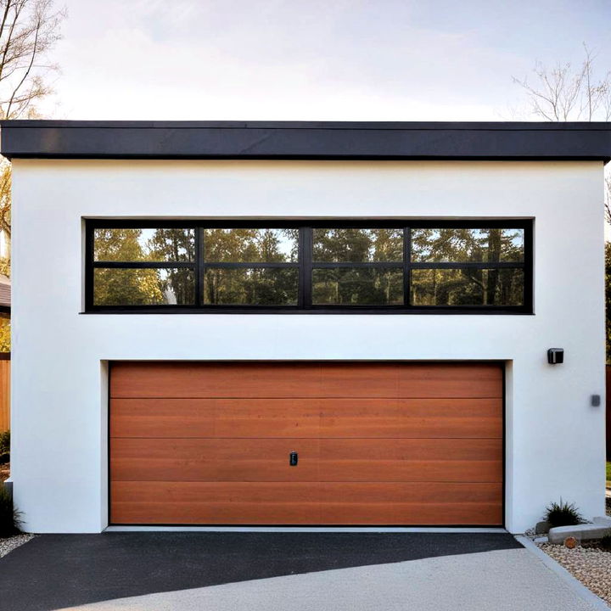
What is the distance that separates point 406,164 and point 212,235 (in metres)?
2.57

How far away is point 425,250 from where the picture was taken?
6949 mm

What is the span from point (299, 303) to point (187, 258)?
1.52 m

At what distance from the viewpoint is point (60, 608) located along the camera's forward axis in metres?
4.79

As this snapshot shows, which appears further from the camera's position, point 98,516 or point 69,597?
point 98,516

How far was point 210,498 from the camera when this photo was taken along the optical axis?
6875mm

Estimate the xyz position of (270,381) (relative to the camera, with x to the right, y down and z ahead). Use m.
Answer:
(-0.44, 0.96, 6.95)

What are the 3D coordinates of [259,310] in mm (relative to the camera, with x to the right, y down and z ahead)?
(-575, 58, 6855)

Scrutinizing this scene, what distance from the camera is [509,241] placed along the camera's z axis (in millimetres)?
6977

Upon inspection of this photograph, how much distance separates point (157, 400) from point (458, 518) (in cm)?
404

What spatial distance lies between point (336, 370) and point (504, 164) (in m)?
3.29

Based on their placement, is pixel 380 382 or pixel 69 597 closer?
pixel 69 597

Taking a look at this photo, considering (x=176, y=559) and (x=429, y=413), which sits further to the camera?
(x=429, y=413)

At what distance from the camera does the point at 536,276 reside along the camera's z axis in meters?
6.79

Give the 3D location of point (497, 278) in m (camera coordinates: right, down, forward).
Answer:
(2.42, -0.34, 6.95)

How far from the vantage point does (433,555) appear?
5.98 meters

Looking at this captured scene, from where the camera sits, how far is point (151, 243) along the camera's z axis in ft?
22.9

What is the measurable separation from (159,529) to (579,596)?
463cm

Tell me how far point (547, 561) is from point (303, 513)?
2792mm

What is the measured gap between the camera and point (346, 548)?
243 inches

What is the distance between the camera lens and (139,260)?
274 inches
